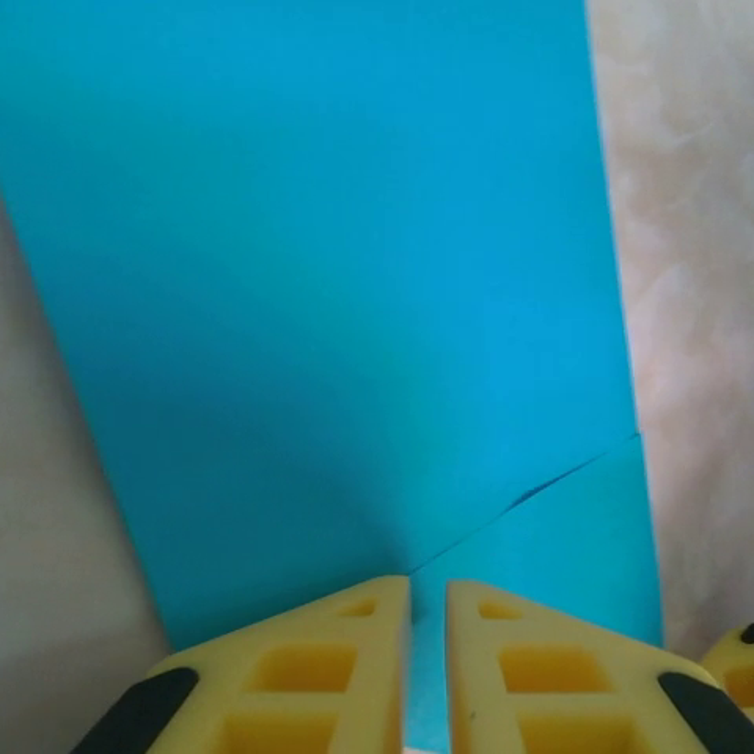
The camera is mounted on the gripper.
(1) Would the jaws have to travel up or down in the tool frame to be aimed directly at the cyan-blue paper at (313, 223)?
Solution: Up
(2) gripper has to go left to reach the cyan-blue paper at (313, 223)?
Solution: Yes
